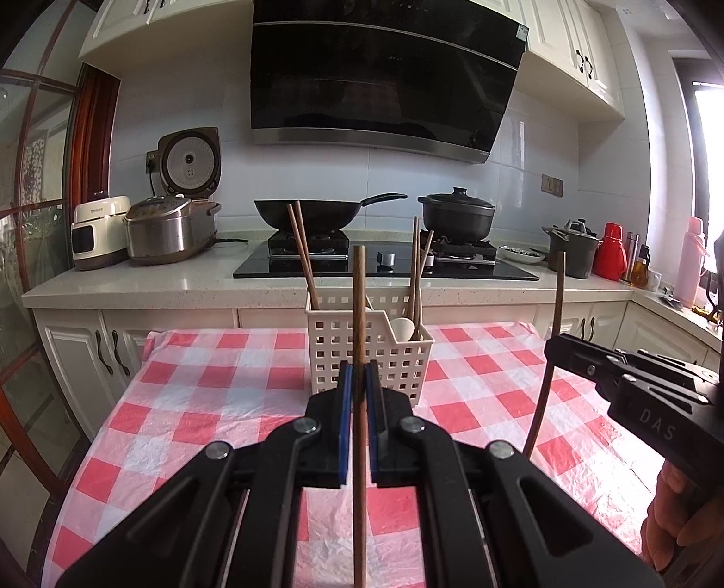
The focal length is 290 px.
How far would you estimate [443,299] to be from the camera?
1.910ft

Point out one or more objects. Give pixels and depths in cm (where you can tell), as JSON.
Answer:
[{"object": "white spoon", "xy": [401, 325], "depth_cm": 31.5}, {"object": "chopstick", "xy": [358, 291]}, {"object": "white slotted utensil basket", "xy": [342, 347], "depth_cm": 31.3}, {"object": "checked tablecloth", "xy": [212, 365], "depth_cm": 42.1}]

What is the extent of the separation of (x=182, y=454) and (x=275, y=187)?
968mm

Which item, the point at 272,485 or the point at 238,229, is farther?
the point at 238,229

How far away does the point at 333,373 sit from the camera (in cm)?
32.5

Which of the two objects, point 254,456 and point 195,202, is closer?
point 254,456

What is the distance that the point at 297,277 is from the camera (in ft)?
1.932

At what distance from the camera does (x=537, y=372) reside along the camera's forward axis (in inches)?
17.32

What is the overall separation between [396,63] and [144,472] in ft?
3.665

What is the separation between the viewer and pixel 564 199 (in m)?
1.219

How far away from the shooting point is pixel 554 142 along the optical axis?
1.102 metres

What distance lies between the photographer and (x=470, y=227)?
77.4cm

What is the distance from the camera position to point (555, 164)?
3.756 ft

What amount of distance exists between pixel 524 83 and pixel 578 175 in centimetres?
64.1

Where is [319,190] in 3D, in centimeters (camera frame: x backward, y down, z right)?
(-103.5, -39.4, -16.2)

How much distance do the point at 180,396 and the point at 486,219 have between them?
2.811 feet

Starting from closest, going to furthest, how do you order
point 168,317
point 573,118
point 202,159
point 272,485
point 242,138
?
point 272,485
point 168,317
point 202,159
point 242,138
point 573,118

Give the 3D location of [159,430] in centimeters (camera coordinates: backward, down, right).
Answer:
(-26.7, 17.3, -25.8)
